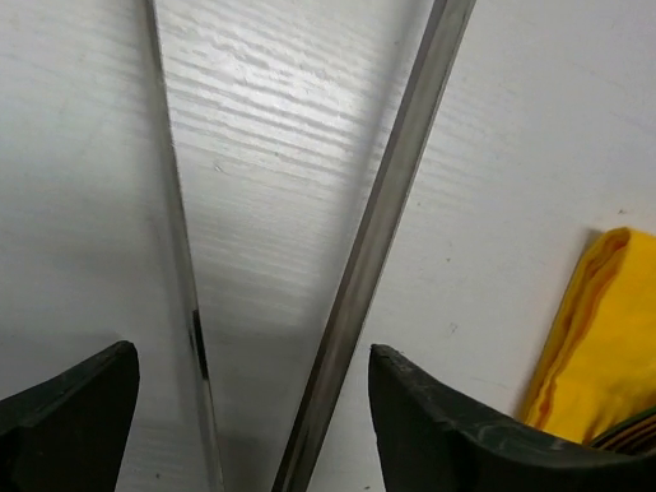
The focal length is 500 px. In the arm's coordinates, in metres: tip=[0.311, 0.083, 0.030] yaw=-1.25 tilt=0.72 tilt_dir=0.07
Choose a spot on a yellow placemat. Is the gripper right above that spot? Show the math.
Yellow placemat: pixel (614, 357)
Spot straight below the gripper: (243, 341)
Offset right in the image ≈ 0.136 m
Offset up in the image ≈ -0.012 m
Image right, in the arm's axes = (cos(yaw), sin(yaw)) = (cos(-1.25), sin(-1.25)) = (0.315, -0.949)
Image up, in the arm's axes = (-sin(yaw), cos(yaw)) = (0.949, 0.315)
Move = offset right * image right + offset up * image up = 0.136 * (0.315, -0.949) + (-0.012) * (0.949, 0.315) = (0.031, -0.133) m
Target = tip + move = (0.311, 0.083) + (0.031, -0.133) = (0.342, -0.050) m
Length of the move = sqrt(0.031^2 + (-0.133)^2) = 0.137 m
Lined up (within 0.02 m)? 0.137 >= 0.02, so no
